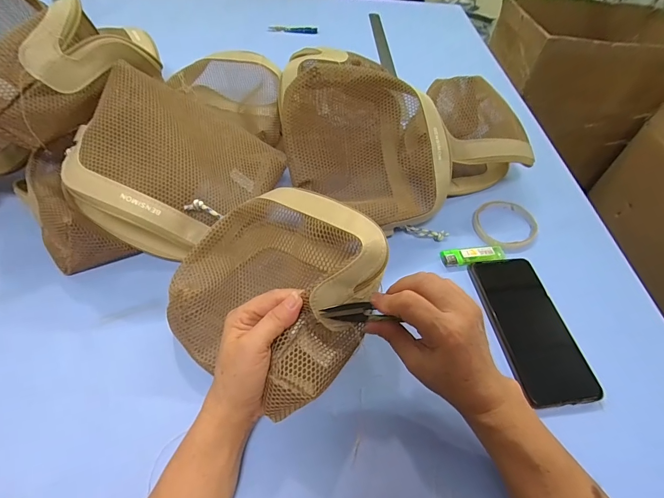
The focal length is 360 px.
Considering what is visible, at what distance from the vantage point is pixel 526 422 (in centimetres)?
27.3

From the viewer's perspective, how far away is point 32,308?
38.1 centimetres

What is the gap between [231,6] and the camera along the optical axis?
93.2 cm

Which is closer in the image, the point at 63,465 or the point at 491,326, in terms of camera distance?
the point at 63,465

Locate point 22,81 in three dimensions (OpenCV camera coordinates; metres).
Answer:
(-0.309, -0.167, 0.357)

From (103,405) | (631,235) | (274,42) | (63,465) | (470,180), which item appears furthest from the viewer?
(631,235)

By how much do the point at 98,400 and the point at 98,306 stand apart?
0.104 metres

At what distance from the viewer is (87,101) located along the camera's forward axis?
0.393 metres

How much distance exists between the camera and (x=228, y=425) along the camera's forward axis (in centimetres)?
26.7

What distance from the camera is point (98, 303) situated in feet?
1.273

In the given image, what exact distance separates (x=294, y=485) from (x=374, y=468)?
6.8 cm

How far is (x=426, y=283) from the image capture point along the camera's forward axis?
0.914 feet

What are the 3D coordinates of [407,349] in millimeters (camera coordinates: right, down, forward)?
(62, 82, 291)

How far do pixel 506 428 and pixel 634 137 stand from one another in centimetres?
150.1

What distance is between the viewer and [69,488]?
0.933 feet

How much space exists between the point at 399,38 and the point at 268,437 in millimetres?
980

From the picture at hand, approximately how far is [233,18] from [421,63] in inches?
19.32

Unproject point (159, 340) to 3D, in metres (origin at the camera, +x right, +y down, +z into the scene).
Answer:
(-0.174, 0.093, 0.362)

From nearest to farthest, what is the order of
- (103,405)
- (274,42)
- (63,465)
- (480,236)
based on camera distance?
(63,465) < (103,405) < (480,236) < (274,42)

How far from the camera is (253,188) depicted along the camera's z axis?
45.3 centimetres

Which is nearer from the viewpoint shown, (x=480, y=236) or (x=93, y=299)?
(x=93, y=299)

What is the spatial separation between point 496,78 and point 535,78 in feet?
1.811

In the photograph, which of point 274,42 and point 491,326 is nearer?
point 491,326
